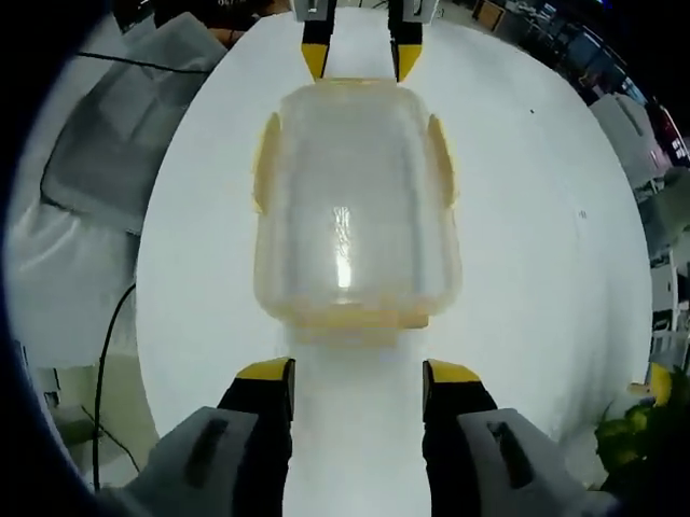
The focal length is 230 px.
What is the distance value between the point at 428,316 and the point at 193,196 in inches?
10.13

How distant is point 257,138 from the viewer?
0.207 m

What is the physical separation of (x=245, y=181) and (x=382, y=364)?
20.7 centimetres

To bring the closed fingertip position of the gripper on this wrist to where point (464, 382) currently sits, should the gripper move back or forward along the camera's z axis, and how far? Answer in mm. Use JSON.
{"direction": "back", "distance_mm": 54}

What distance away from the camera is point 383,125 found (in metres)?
0.214

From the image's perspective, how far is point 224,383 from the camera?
15.6 centimetres

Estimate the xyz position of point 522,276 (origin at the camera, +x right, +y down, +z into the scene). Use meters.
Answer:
(0.173, 0.014, 0.187)

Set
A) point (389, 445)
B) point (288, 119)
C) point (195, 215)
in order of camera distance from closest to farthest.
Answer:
point (389, 445)
point (195, 215)
point (288, 119)

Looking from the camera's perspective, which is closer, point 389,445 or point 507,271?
point 389,445

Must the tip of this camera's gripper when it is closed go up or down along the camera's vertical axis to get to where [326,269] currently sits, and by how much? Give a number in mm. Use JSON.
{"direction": "up", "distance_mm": 49}

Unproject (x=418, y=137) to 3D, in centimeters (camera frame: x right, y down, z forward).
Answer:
(7.1, -13.6, 21.3)

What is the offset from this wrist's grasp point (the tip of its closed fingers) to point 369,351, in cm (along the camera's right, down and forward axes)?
(0.1, 1.5, 4.2)

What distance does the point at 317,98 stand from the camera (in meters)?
0.221

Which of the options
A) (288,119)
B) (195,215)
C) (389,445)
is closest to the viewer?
(389,445)

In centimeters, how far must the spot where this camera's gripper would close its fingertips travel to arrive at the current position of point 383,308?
5.4

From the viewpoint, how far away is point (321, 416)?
0.156 meters

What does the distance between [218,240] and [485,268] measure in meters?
0.248

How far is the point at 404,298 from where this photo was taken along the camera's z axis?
0.586ft

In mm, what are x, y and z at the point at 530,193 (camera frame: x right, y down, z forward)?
(219, -85, 209)

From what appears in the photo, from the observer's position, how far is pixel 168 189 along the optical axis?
0.192 metres

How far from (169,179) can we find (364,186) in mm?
234

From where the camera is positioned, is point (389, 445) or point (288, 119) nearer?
point (389, 445)

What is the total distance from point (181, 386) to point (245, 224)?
17.5 centimetres

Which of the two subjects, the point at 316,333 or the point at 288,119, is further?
the point at 288,119

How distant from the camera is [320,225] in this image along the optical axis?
18.8 centimetres

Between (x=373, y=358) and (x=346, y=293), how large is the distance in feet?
0.184

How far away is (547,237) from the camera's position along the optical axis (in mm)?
198
